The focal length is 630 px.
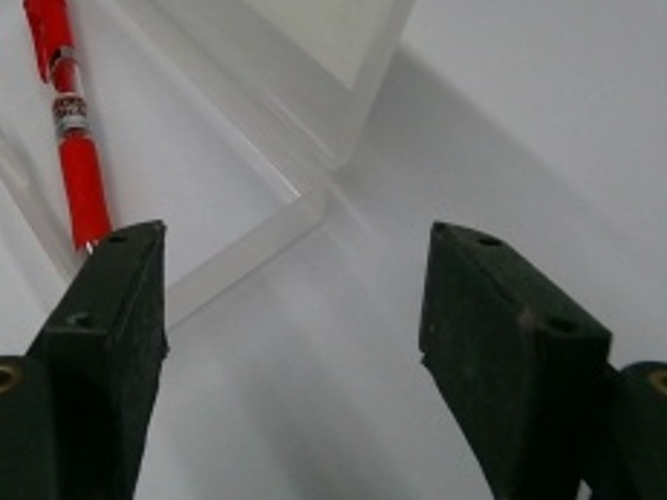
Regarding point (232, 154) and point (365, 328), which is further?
point (232, 154)

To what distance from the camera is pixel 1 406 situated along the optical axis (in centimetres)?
6.0

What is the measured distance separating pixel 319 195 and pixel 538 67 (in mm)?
81

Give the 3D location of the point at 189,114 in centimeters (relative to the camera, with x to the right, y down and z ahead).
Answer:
(-4.7, -4.5, 20.0)

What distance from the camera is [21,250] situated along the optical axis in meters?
0.18

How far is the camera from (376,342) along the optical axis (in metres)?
0.16

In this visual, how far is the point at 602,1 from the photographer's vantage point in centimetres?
21.5

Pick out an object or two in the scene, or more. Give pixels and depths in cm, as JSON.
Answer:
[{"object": "pen", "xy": [70, 114], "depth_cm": 18.9}, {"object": "open box", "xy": [345, 50], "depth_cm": 15.2}]

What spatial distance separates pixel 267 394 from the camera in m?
0.16

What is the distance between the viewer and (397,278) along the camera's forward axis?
172 mm

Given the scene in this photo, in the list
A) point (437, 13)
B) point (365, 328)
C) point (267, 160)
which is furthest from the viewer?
point (437, 13)

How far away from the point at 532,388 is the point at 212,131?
14.6cm

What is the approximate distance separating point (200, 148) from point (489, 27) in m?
0.10

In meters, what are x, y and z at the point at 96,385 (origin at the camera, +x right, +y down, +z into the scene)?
(-0.027, 0.016, 0.069)

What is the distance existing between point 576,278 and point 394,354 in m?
0.05

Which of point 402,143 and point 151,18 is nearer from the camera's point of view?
point 402,143

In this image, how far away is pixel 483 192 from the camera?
0.18 m

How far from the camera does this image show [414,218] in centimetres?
18.0
